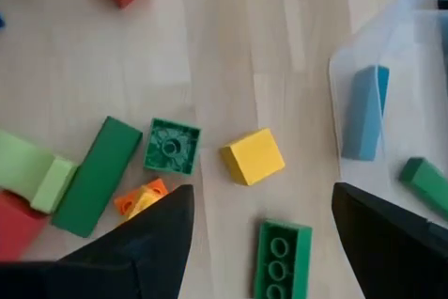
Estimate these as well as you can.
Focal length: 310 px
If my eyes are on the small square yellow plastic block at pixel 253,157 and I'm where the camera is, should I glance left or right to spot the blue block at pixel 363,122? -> Right
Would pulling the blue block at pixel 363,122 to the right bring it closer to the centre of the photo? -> No
